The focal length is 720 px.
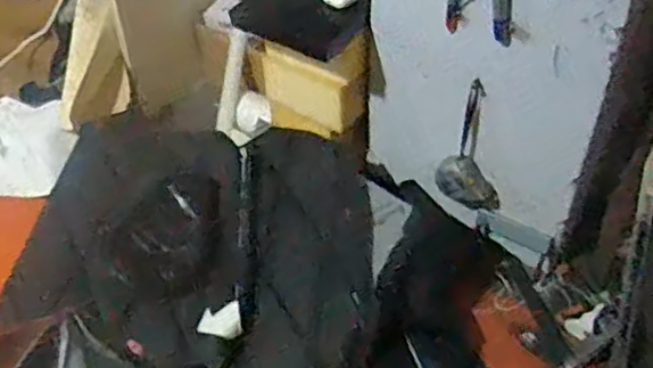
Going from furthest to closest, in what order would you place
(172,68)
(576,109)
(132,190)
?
(172,68), (132,190), (576,109)

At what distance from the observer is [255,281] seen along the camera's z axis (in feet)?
3.142

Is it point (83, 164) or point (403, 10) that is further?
point (83, 164)

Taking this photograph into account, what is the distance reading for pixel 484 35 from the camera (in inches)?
34.54

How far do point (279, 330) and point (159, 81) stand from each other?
22.02 inches

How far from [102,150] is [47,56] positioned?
27.4 centimetres

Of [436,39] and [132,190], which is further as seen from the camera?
[132,190]

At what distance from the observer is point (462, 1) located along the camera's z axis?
2.824 feet

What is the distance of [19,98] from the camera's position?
1.261 m

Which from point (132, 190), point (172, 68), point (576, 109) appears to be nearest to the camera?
point (576, 109)

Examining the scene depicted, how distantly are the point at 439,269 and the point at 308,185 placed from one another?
0.221 m

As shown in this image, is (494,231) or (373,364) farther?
(494,231)

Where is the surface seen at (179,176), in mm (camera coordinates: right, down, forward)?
(-211, -14, 1031)

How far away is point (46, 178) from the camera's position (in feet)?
3.965

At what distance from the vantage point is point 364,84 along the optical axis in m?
1.038

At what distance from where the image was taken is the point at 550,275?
1066mm

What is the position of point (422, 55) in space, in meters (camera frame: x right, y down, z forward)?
(0.130, -0.176, 0.958)

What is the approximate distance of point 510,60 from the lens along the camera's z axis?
0.886 metres

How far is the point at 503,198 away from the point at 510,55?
0.237m

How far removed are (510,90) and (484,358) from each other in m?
0.358

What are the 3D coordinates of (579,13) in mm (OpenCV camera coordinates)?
(286, -194, 791)

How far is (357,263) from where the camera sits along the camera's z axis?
96.2 cm

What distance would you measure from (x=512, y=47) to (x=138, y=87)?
0.690m
